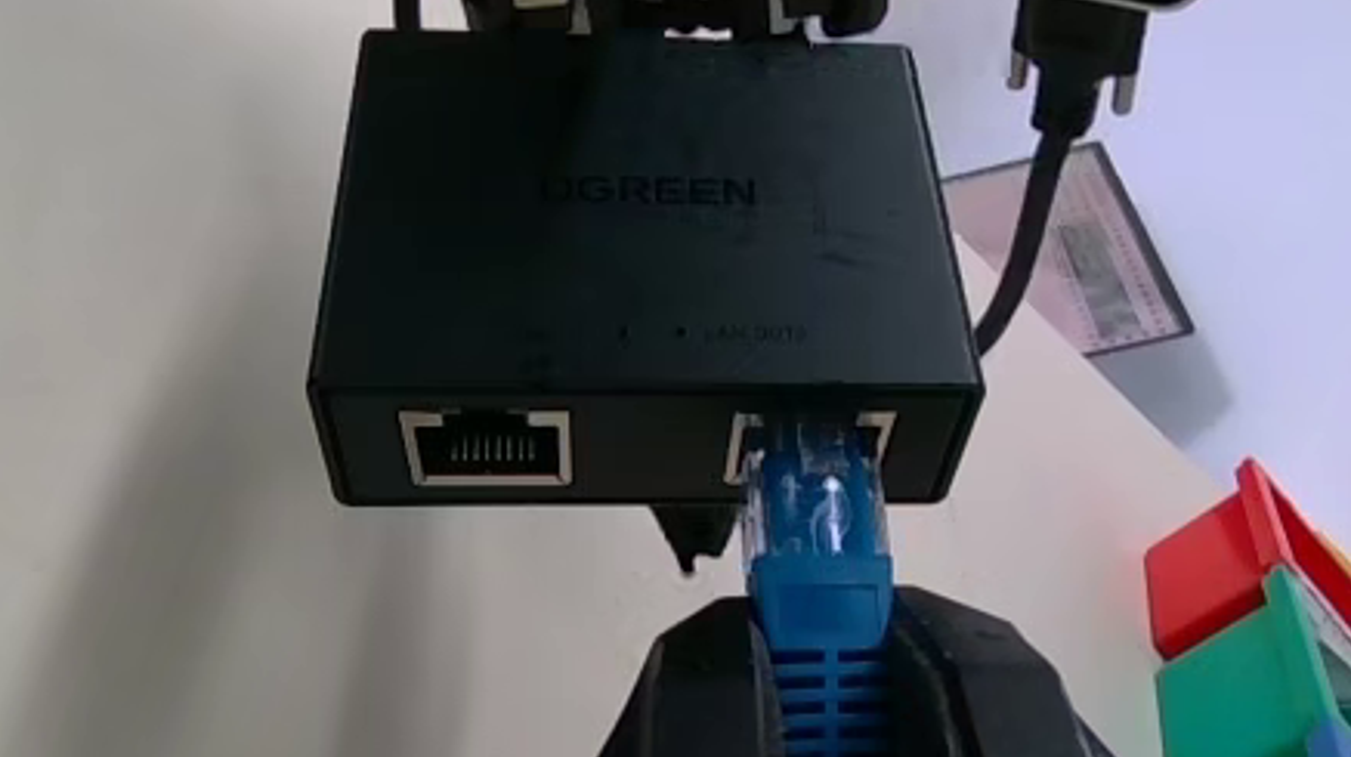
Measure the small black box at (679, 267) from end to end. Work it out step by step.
Physical span: about 6.2 cm
Edge pixels: (329, 267), (956, 267)
Apparent span = 956 - 329 = 627 px
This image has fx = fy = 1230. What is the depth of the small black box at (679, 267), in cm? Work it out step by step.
Depth = focal length * physical span / apparent span = 1230 * 6.2 / 627 = 12.2 cm
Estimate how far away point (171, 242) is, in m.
0.270
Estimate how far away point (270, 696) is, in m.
0.219
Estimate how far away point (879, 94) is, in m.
0.138
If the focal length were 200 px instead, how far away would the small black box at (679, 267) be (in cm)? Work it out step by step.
Depth = focal length * physical span / apparent span = 200 * 6.2 / 627 = 2.0 cm
